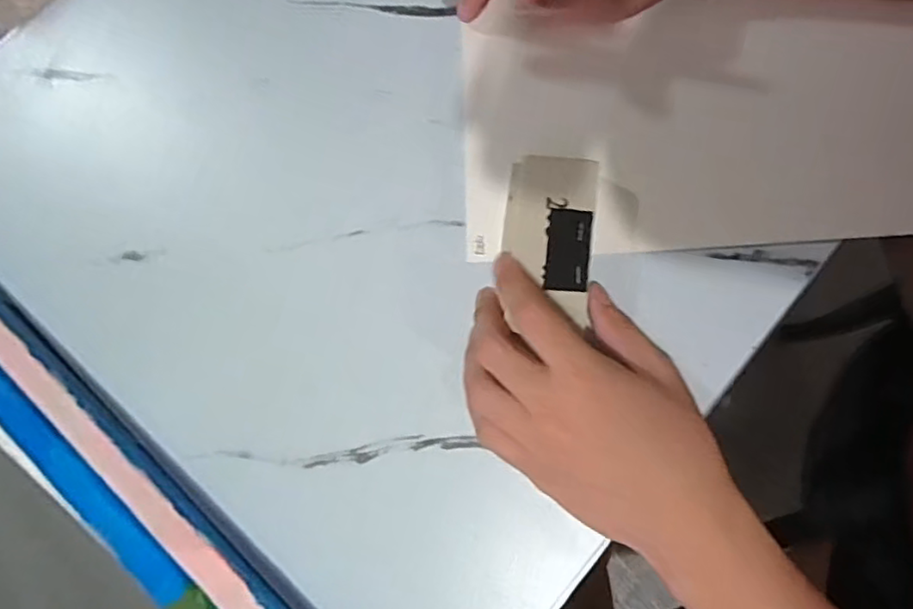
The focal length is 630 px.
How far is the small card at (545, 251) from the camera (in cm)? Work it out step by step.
Edges: (592, 160), (580, 329)
Physical size: about 9.4 cm
Size in pixels = sqrt((592 - 580)^2 + (329 - 160)^2) = 169 px
Distance = focal length * physical size / size in pixels = 630 * 9.4 / 169 = 35.0 cm
